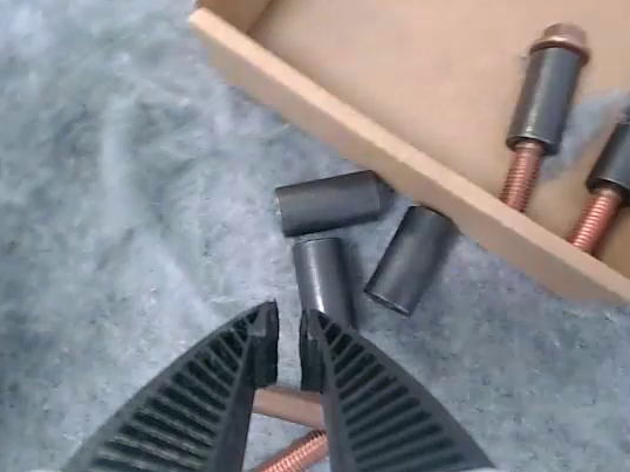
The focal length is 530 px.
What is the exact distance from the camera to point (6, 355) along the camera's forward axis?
0.616 ft

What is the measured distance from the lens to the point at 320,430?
0.576 ft

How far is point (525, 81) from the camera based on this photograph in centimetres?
19.2

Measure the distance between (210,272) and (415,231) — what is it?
0.248ft

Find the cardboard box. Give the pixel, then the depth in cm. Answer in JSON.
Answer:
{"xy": [413, 165], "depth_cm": 15.3}

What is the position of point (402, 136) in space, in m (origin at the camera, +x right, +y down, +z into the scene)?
(0.033, -0.038, 0.198)

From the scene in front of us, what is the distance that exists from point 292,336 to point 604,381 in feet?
0.358

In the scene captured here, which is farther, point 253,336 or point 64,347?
point 64,347

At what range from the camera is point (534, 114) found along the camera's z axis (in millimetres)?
181

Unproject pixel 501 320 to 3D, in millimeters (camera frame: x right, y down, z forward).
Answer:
(66, 30, 184)

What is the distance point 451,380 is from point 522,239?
58mm

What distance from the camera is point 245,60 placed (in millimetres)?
163

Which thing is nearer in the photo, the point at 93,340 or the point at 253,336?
the point at 253,336

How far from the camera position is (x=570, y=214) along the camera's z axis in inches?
7.32

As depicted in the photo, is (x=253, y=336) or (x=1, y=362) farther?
(x=1, y=362)

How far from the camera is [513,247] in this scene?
0.167 meters

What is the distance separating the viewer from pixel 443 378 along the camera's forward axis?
18.1 centimetres

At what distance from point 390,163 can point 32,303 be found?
0.444 feet
